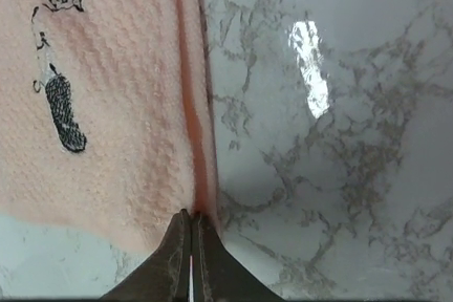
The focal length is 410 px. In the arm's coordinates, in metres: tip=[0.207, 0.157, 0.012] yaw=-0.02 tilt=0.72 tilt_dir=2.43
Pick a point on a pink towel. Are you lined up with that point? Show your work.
Pink towel: pixel (34, 42)
Where the gripper would land if lowered vertically: (201, 217)
Offset right in the image: about -0.077 m
Offset up in the image: about 0.057 m
Image right, in the arm's axes = (cos(yaw), sin(yaw)) = (cos(-0.02), sin(-0.02)) = (1.000, -0.020)
Image up, in the arm's axes = (-sin(yaw), cos(yaw)) = (0.020, 1.000)
Move = offset right * image right + offset up * image up = -0.077 * (1.000, -0.020) + 0.057 * (0.020, 1.000) = (-0.076, 0.059) m
Goal = tip + move = (0.207, 0.157) + (-0.076, 0.059) = (0.131, 0.216) m
Distance to move = sqrt((-0.076)^2 + 0.059^2) = 0.096 m
Lined up (within 0.02 m)? 0.096 >= 0.02, so no
